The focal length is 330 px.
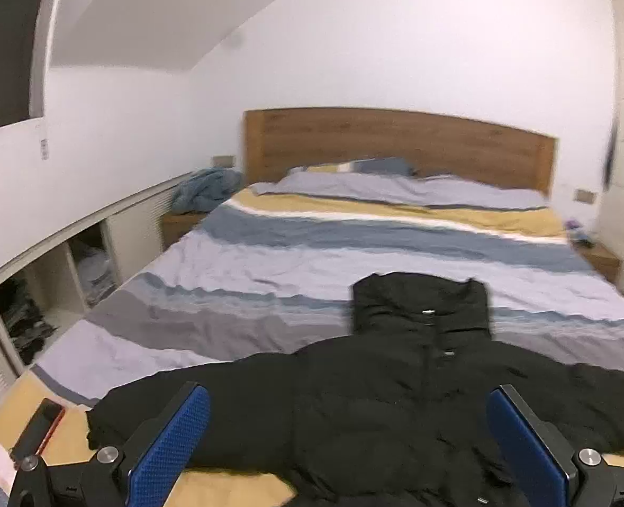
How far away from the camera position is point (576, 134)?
139.5 cm

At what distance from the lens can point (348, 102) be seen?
1725 millimetres

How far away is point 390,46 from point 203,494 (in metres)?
2.005

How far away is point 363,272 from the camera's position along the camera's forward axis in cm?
92.3

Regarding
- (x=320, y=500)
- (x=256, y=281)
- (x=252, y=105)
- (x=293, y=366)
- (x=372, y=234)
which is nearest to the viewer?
(x=320, y=500)

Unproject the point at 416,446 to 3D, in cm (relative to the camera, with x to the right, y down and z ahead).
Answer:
(13.2, 24.9, 35.4)

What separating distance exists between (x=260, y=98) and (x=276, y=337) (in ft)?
5.397

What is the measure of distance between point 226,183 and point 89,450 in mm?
1612

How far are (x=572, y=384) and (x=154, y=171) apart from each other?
2086 millimetres

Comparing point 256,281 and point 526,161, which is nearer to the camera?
point 256,281

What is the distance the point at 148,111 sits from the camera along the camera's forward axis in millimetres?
1603

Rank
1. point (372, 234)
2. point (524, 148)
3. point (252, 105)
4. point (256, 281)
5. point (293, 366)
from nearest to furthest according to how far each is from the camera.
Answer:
point (293, 366), point (256, 281), point (372, 234), point (524, 148), point (252, 105)

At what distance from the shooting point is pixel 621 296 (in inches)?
29.29

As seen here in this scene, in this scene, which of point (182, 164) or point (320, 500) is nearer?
point (320, 500)

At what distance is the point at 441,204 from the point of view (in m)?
1.456

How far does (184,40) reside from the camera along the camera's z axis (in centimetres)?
149.7

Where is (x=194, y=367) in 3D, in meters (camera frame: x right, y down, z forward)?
(-0.208, 0.190, 0.517)

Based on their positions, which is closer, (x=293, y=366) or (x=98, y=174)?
(x=293, y=366)

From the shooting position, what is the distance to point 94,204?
1.347 metres

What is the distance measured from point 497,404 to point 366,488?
313 millimetres

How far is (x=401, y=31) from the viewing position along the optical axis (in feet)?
4.889

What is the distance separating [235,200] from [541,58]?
1.897 metres

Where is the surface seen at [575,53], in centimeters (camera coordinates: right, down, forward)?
(150.9, -129.5, 119.7)
